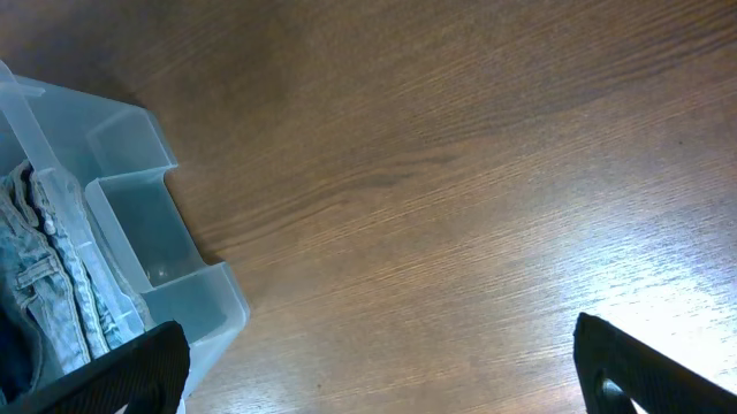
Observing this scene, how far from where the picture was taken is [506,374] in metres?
0.330

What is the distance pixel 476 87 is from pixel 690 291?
0.232 metres

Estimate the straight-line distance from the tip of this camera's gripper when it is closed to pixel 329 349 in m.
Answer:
0.289

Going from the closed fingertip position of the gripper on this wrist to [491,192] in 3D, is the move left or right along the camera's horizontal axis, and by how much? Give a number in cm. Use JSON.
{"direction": "right", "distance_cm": 10.4}

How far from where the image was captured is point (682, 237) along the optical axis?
11.24 inches

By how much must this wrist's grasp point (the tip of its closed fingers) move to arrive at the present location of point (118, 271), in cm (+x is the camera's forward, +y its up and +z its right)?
(15.2, -0.9, -16.4)

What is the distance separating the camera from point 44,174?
227 mm

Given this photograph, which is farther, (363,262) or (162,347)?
(363,262)

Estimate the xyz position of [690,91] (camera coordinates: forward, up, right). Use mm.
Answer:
(270, 83, 237)

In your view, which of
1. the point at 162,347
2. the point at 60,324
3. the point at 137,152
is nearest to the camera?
the point at 162,347

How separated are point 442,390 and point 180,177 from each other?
323mm

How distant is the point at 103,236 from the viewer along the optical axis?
0.830 ft

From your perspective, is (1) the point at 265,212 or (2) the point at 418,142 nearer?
(2) the point at 418,142

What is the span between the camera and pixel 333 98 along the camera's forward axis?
323mm

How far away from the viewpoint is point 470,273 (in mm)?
323

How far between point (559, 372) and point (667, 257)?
12.8cm

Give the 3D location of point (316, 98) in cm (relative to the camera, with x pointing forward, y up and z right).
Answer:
(32.6, 9.3, -4.3)

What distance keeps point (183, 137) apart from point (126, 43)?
0.347 ft

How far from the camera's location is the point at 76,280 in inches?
10.69

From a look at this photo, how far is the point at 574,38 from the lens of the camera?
27.9 cm

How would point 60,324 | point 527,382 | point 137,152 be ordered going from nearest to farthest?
point 60,324, point 527,382, point 137,152

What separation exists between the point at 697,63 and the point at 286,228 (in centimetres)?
34.6

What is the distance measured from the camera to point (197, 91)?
0.347 meters

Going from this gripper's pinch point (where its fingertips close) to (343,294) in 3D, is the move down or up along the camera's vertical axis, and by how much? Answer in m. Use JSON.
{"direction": "down", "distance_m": 0.049}

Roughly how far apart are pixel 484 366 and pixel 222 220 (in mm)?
279

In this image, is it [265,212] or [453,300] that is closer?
[453,300]

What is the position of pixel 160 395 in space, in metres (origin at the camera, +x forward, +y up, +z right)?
(0.083, -0.043, -0.046)
